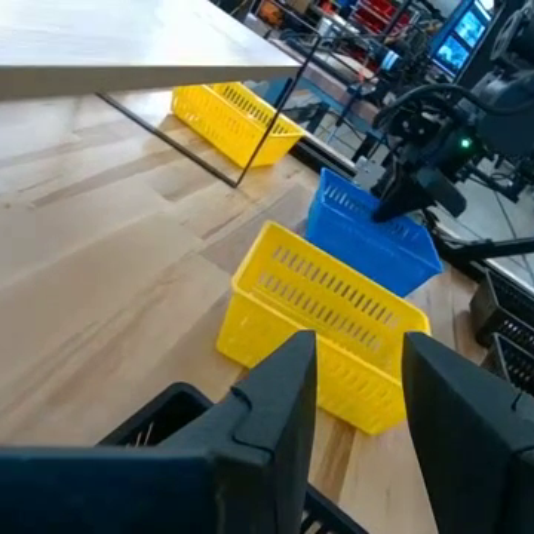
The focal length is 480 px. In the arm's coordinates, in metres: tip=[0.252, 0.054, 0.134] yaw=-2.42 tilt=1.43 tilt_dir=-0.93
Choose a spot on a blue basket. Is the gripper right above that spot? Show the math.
Blue basket: at (398, 266)
Going straight down, the gripper lands: below the image
Error right in the image ≈ 0.136 m
Error up in the image ≈ 0.341 m
Image right, in the arm's axes = (cos(yaw), sin(yaw)) = (cos(-2.42), sin(-2.42)) = (-0.751, -0.661)
Image up, in the arm's axes = (-sin(yaw), cos(yaw)) = (0.661, -0.751)
Move = error right × image right + error up × image up = 0.136 × (-0.751, -0.661) + 0.341 × (0.661, -0.751) = (0.123, -0.346) m
Target = tip + move = (0.252, 0.054) + (0.123, -0.346) = (0.375, -0.292) m
Length of the move = √(0.123² + (-0.346)²) = 0.367 m
Lined up (within 0.02 m)? 0.367 ≥ 0.02, so no
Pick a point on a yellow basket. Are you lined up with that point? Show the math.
Yellow basket: at (301, 291)
Going straight down, the gripper lands: below the image
Error right in the image ≈ 0.045 m
Error up in the image ≈ 0.256 m
Image right, in the arm's axes = (cos(yaw), sin(yaw)) = (cos(-2.42), sin(-2.42)) = (-0.751, -0.661)
Image up, in the arm's axes = (-sin(yaw), cos(yaw)) = (0.661, -0.751)
Move = error right × image right + error up × image up = 0.045 × (-0.751, -0.661) + 0.256 × (0.661, -0.751) = (0.135, -0.222) m
Target = tip + move = (0.252, 0.054) + (0.135, -0.222) = (0.387, -0.168) m
Length of the move = √(0.135² + (-0.222)²) = 0.260 m
Lined up (within 0.02 m)? 0.260 ≥ 0.02, so no
